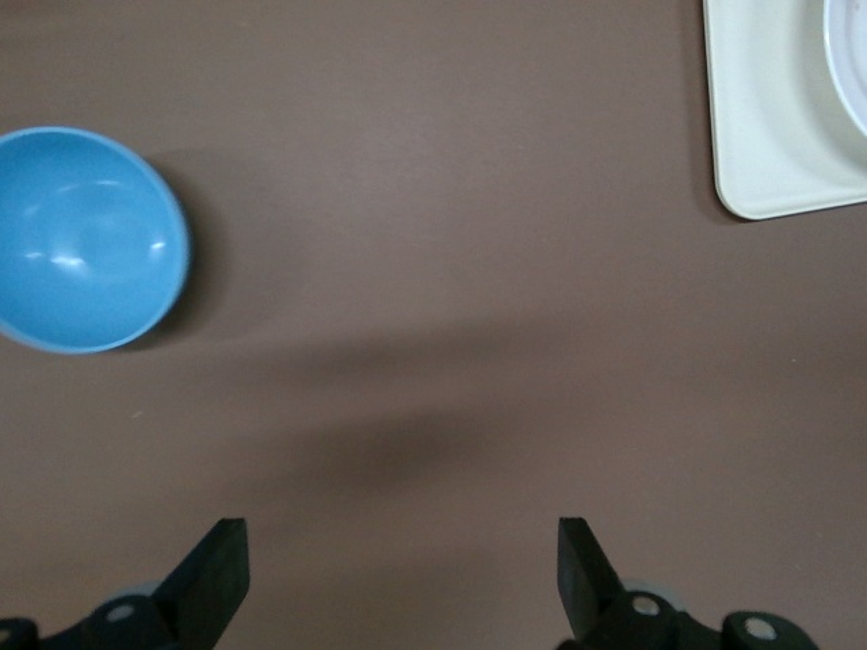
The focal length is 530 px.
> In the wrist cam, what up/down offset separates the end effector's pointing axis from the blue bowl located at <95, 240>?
That's 10.7 centimetres up, gripper frame.
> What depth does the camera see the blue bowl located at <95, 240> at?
The blue bowl located at <95, 240> sits about 35.2 centimetres away.
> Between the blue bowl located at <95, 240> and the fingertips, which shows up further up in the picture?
The blue bowl located at <95, 240> is further up in the picture.
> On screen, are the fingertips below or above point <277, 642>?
The fingertips appear above point <277, 642> in the photo.
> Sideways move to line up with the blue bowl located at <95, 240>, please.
Estimate: 22.2 centimetres left.
